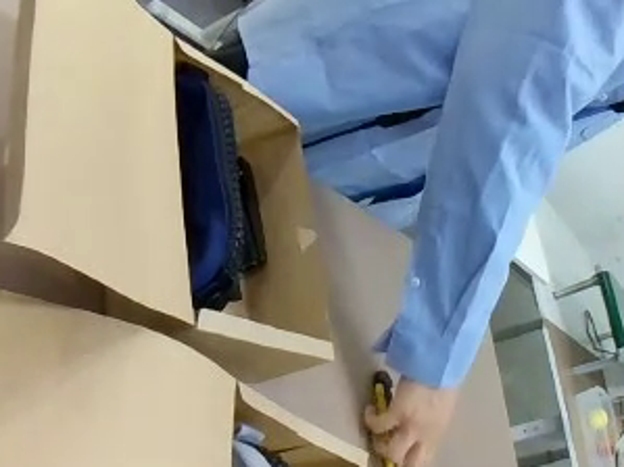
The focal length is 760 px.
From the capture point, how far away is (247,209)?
697 mm

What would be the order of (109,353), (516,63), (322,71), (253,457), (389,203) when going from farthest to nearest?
(389,203)
(322,71)
(516,63)
(253,457)
(109,353)

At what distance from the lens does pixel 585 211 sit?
3565mm

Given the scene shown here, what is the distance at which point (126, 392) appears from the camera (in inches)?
16.78

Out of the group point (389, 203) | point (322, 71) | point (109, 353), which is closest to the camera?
point (109, 353)

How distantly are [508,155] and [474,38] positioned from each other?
12.5 centimetres

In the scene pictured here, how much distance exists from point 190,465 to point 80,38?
269 millimetres

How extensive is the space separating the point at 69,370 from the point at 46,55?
17.4cm

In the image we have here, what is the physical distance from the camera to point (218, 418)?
0.478m

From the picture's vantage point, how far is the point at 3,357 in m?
0.378

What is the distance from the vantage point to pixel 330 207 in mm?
921

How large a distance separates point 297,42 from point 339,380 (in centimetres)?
37.2

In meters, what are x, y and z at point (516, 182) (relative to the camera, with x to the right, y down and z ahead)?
(0.190, -0.050, 0.689)

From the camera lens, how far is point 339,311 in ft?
2.801

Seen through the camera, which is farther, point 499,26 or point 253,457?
point 499,26

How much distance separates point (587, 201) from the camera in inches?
138.28

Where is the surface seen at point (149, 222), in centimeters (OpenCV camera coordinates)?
(-10.5, -0.8, 48.0)

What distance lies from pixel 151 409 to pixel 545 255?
1858mm

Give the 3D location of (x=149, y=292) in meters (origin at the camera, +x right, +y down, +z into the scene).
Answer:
(-0.100, 0.035, 0.457)

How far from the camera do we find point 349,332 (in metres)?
0.857

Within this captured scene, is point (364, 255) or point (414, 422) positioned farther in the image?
point (364, 255)

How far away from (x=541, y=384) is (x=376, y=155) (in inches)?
50.28

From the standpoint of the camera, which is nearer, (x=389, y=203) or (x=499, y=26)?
(x=499, y=26)
